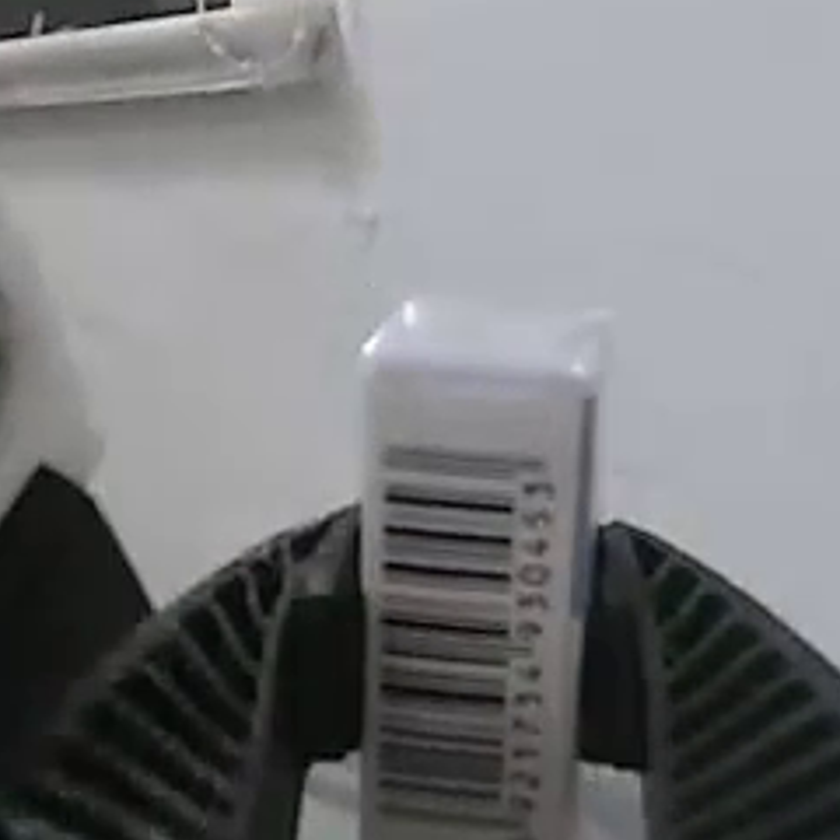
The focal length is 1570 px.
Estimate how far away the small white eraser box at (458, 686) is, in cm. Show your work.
True size ≈ 1.7 cm
Edges: (364, 684), (577, 690)
Size in the image = sqrt((577 - 364)^2 + (690 - 684)^2) = 213 px
Depth = focal length * true size / size in the image = 1570 * 1.7 / 213 = 12.5 cm
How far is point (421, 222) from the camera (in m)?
0.611
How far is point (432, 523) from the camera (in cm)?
12.0
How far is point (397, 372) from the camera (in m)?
0.118
